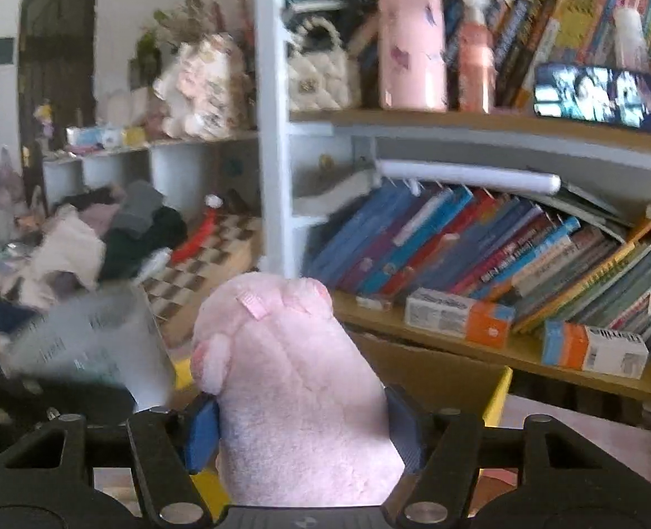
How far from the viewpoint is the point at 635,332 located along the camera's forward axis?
43.4 cm

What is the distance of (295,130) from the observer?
598 millimetres

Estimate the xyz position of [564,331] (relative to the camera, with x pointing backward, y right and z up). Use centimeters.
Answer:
(-45.3, 29.9, -7.8)

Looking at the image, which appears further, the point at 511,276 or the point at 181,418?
the point at 511,276

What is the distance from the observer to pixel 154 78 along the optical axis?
1120mm

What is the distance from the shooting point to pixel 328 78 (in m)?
0.534

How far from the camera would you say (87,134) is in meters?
1.065

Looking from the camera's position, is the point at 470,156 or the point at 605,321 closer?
the point at 605,321

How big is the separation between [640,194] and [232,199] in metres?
0.777

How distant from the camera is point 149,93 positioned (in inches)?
43.62

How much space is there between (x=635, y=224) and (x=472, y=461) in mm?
532

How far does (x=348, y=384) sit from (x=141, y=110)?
1279 millimetres

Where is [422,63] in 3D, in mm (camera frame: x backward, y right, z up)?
(-442, 116, 237)

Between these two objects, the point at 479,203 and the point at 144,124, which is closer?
the point at 479,203

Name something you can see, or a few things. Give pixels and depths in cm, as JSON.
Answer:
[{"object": "soft plush pig", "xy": [295, 396], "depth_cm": 10.9}]

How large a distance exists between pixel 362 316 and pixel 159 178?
0.582 metres

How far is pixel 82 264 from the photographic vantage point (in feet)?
1.968

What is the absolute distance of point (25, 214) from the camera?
204.7 centimetres
